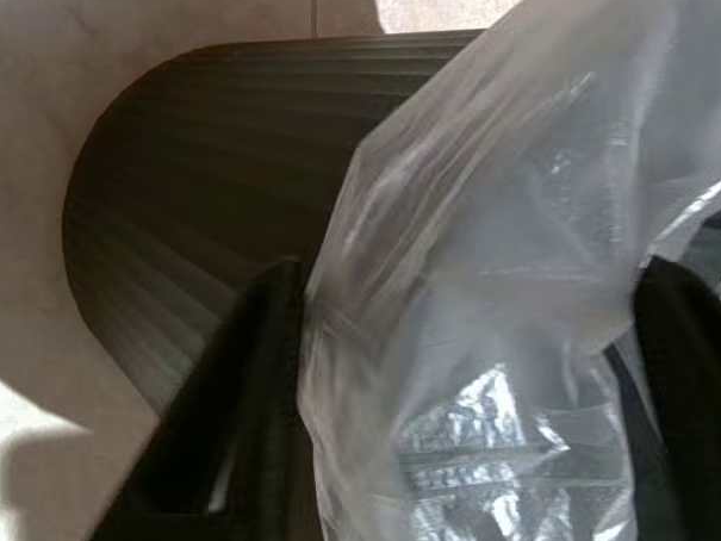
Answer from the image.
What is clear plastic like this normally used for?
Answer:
It is normally used to wrap, hold or protect things.
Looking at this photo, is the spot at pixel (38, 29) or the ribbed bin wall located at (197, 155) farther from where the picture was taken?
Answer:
the spot at pixel (38, 29)
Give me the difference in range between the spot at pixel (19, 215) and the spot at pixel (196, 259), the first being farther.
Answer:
roughly 12.4 cm
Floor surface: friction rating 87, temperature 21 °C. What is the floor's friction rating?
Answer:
The floor's friction rating is 87.
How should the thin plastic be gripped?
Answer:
Pinch a fold gently, avoid tearing
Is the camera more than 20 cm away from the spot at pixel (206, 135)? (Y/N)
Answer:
Y
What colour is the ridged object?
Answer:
The ridged object is dark brown.
